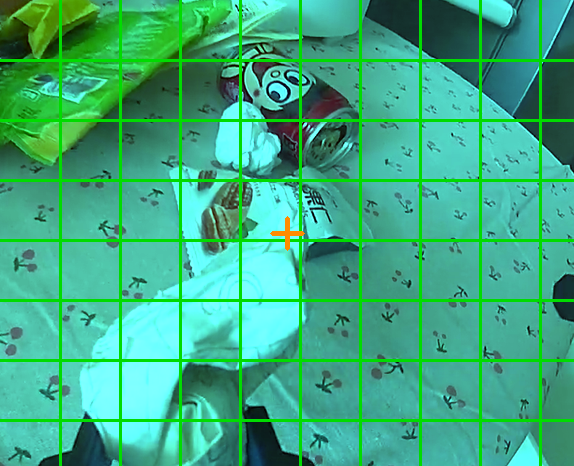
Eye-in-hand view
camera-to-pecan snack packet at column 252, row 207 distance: 21.0cm.
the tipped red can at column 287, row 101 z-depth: 25.3cm.
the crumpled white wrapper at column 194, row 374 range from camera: 9.5cm.
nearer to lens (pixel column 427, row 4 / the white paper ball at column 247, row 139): The white paper ball at column 247, row 139.
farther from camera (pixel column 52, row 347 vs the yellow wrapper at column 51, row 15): The yellow wrapper at column 51, row 15.
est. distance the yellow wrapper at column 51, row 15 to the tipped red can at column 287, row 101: 16.7cm.
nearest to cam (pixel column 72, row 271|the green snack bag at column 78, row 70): Pixel column 72, row 271.
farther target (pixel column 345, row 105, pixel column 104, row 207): Pixel column 345, row 105.
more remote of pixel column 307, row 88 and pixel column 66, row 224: Pixel column 307, row 88.
